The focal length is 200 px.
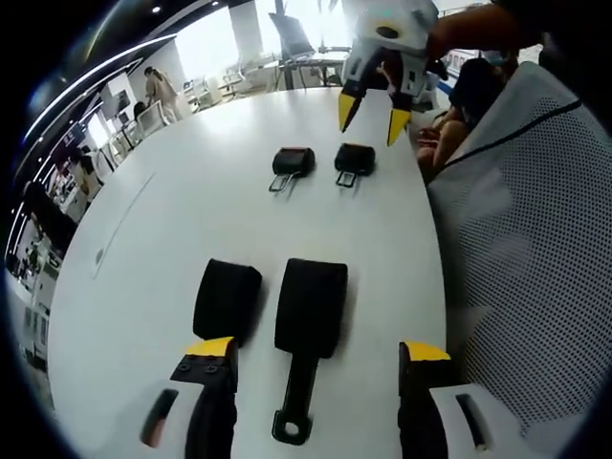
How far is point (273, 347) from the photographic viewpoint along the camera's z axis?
0.154 metres

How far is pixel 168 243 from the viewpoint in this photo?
228 millimetres

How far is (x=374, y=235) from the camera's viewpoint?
205 mm

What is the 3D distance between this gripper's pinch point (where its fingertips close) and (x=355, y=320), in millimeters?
56

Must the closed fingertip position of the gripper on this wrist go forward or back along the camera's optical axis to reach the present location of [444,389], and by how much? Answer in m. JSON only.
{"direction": "back", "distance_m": 0.064}

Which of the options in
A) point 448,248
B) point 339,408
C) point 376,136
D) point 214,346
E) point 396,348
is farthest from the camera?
point 376,136

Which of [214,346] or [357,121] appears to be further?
[357,121]

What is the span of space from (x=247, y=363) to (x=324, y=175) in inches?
9.38

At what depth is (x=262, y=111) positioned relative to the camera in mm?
448

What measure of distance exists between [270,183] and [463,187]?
0.800 feet

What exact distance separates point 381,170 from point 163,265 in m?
0.320

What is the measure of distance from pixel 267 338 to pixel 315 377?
0.172 feet

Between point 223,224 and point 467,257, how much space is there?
278 mm

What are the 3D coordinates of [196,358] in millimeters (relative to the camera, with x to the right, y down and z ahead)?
(-57, 54, 74)

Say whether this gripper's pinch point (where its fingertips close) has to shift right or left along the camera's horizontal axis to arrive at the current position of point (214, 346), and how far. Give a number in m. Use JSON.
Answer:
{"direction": "left", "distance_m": 0.055}

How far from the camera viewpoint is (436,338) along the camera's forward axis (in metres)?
0.143

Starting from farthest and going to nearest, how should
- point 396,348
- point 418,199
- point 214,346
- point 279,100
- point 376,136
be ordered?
point 279,100 → point 376,136 → point 418,199 → point 396,348 → point 214,346

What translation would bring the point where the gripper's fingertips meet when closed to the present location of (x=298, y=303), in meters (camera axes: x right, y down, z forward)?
(-0.016, -0.016, 0.028)

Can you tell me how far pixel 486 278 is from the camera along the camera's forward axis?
133 mm

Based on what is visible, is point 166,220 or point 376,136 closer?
point 166,220

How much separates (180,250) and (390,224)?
0.257 m

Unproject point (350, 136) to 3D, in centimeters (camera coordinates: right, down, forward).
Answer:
(6.1, -19.1, 31.9)

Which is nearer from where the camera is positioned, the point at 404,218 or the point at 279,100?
the point at 404,218

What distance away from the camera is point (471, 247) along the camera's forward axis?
6.27 inches

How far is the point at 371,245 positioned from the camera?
0.654 feet

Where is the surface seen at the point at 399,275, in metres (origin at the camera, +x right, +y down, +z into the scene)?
(0.079, 0.029, 0.179)

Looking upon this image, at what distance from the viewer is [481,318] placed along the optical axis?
127 millimetres
